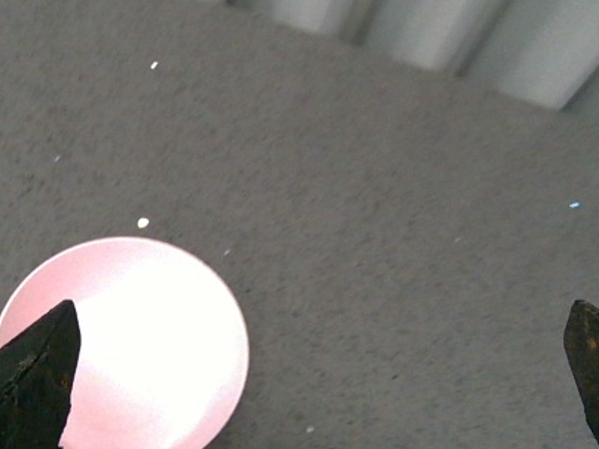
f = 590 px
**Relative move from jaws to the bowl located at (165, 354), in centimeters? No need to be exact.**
6 cm to the left; 18 cm down; 17 cm forward.

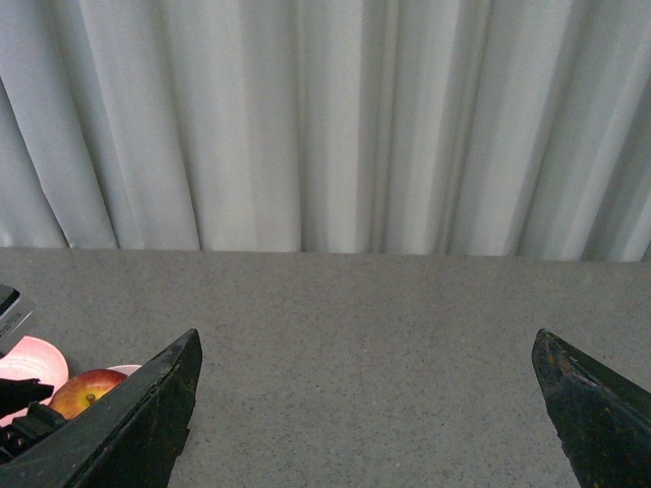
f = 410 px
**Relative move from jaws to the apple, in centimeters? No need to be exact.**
22 cm to the left; 21 cm down; 16 cm forward.

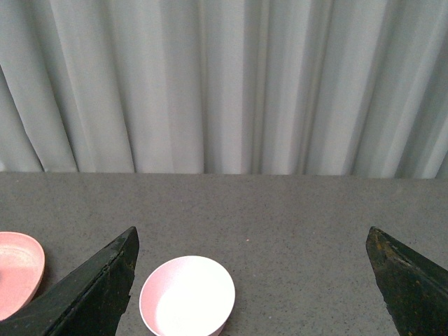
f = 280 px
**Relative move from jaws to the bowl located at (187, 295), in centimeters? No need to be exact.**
6 cm to the left; 30 cm down; 19 cm forward.

